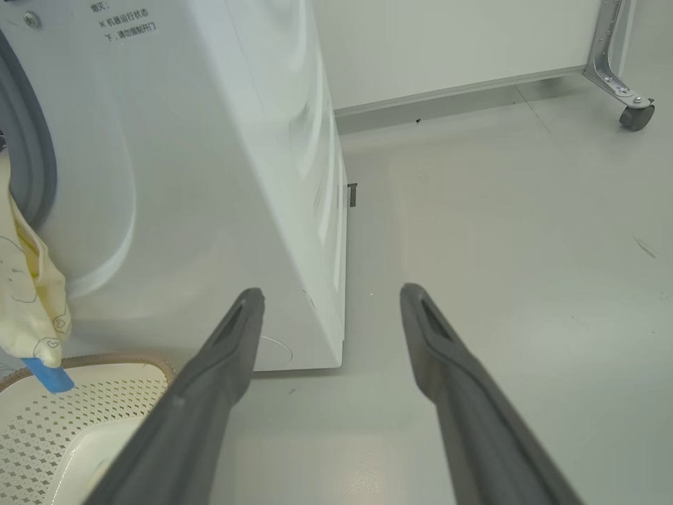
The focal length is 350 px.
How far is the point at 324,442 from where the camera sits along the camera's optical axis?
0.42m

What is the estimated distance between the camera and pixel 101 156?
9.48 inches

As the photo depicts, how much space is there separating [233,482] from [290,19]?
0.53m

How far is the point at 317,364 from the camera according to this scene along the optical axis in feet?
1.47

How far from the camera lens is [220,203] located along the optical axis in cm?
24.8

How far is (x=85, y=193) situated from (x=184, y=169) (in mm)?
108

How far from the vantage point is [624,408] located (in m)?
0.39

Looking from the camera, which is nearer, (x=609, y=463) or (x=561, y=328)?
(x=609, y=463)

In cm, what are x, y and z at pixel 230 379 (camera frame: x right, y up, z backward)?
(-2.4, -2.9, -8.0)

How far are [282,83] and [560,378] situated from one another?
0.46 m

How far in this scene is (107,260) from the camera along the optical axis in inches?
12.67

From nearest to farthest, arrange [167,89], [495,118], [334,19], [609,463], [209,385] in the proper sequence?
[209,385], [167,89], [609,463], [334,19], [495,118]

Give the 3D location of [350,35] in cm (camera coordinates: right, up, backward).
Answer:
(2.8, 44.6, -70.8)

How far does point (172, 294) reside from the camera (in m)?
0.34

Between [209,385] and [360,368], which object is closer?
[209,385]

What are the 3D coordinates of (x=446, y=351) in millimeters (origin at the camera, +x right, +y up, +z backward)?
(26, -23, -81)

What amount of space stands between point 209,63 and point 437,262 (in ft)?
1.55

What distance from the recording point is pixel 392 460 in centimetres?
39.6

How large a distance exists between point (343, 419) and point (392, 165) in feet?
1.80

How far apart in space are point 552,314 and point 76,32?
0.57 meters

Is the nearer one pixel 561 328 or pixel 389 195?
pixel 561 328

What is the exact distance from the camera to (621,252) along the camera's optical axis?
522mm

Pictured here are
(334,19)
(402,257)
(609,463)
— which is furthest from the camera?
(334,19)
